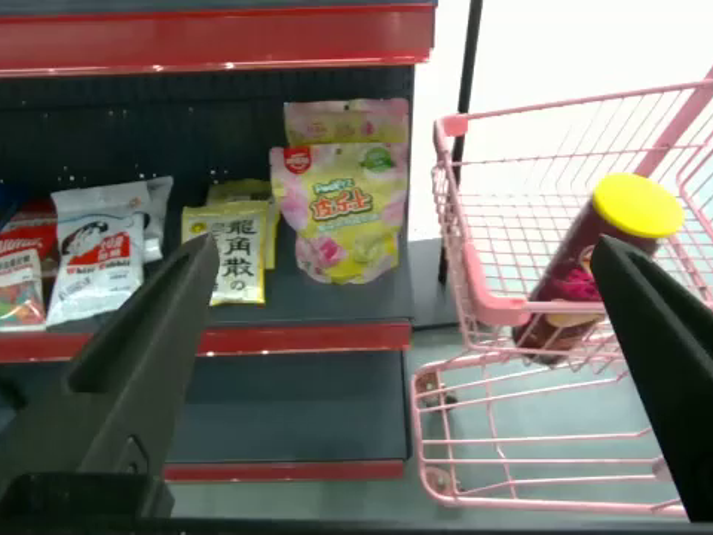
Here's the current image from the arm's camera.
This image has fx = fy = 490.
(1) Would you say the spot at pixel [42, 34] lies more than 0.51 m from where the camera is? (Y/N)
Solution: N.
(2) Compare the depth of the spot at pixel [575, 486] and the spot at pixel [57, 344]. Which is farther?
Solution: The spot at pixel [575, 486] lies farther out.
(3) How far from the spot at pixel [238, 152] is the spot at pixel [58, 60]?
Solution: It comes to 0.441 m.
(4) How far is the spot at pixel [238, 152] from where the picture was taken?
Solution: The camera is 0.805 m from the spot at pixel [238, 152].
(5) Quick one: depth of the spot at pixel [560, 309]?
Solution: Looks like 0.415 m.
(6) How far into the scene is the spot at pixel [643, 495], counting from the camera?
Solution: I'd say 0.985 m.
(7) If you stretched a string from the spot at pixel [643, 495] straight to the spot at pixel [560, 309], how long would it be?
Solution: About 0.825 m apart.
